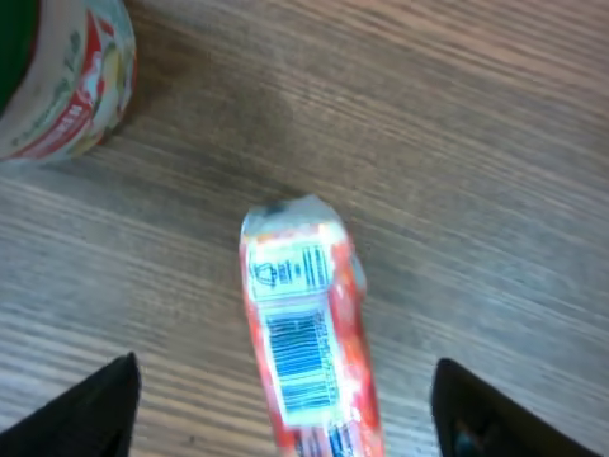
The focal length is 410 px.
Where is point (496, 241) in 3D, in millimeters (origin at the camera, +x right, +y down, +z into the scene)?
(69, 5, 150)

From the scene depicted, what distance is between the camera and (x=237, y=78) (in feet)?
0.437

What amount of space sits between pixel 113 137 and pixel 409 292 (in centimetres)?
11.6

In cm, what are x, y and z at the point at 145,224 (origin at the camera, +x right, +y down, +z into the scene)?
(-5.5, -0.2, 13.9)

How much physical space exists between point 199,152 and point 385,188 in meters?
0.064

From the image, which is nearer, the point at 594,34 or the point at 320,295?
the point at 320,295

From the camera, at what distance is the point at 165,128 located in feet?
0.440

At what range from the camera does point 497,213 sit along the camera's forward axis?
148 mm

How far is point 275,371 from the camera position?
0.085 m

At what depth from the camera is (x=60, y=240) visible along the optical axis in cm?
13.8

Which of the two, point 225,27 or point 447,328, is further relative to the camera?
point 447,328

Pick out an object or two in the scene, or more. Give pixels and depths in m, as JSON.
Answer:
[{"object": "small red sachet", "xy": [305, 333], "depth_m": 0.084}, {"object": "jar", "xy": [4, 69], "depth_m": 0.066}]

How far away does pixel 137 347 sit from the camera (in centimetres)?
14.7

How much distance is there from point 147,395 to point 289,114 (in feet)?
0.376

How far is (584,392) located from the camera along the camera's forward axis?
6.48 inches

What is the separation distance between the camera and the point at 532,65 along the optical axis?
0.140m

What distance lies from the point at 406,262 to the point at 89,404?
110mm

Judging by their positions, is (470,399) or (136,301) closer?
(470,399)
